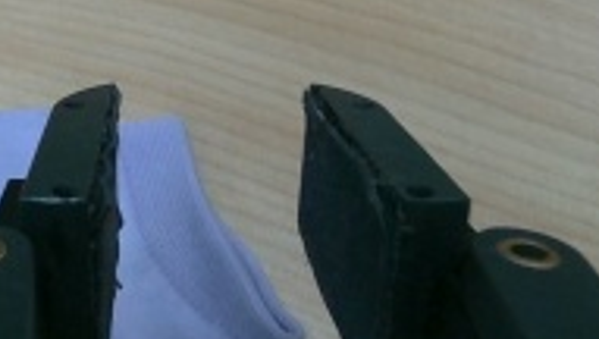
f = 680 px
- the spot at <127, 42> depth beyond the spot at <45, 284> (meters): 0.113
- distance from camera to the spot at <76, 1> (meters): 0.188
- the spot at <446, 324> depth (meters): 0.082
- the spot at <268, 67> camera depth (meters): 0.187
